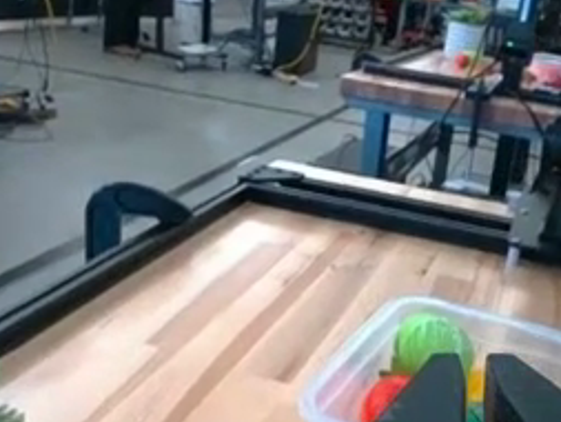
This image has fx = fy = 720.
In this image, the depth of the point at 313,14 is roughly 5.09 m.
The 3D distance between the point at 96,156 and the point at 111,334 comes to 3.33 m.
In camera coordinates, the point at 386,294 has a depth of 0.64 m.
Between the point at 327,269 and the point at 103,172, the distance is 3.01 m.
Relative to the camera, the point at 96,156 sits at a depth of 3.77 m.
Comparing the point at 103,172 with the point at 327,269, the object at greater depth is the point at 103,172.
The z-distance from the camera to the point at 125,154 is 3.84 m.
